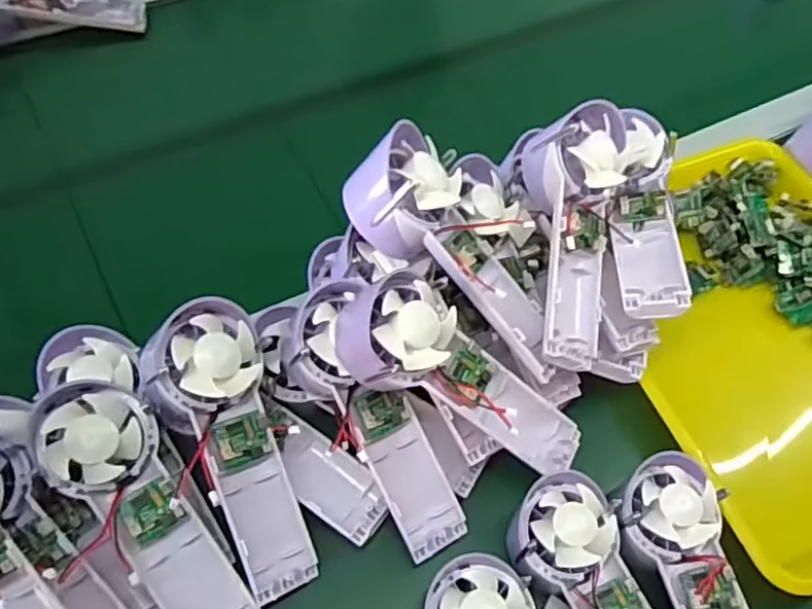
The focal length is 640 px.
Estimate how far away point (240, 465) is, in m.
0.359
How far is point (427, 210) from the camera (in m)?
0.384
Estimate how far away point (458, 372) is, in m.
0.366
